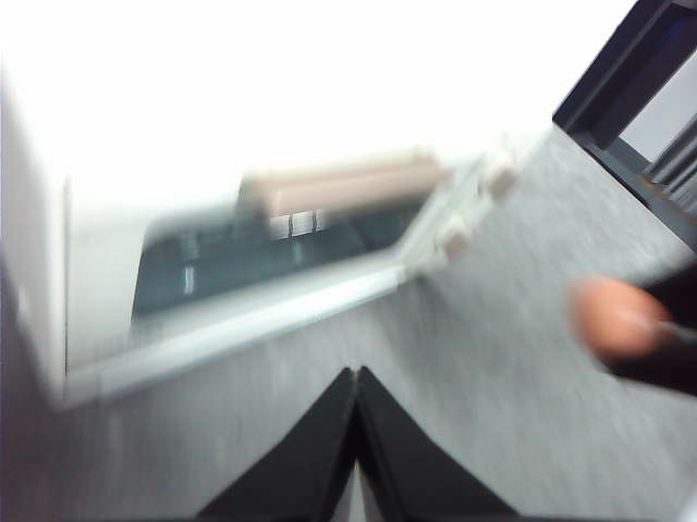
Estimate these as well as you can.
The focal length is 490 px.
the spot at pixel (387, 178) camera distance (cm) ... 28.0
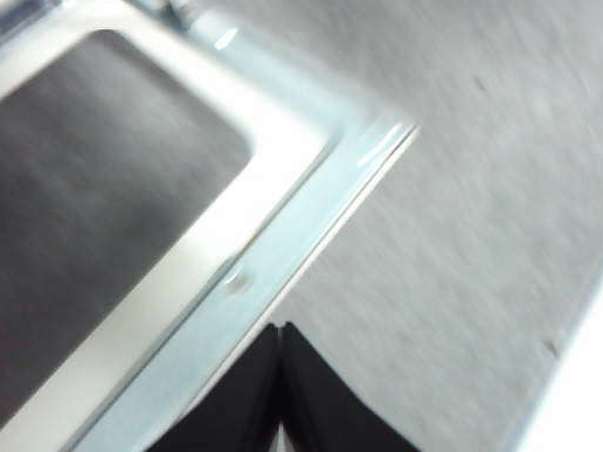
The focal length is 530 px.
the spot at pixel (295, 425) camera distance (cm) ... 9.4
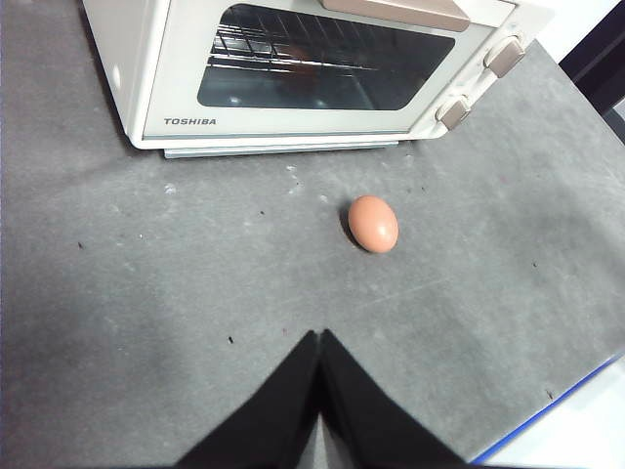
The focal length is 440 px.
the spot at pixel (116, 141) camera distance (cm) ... 37.2
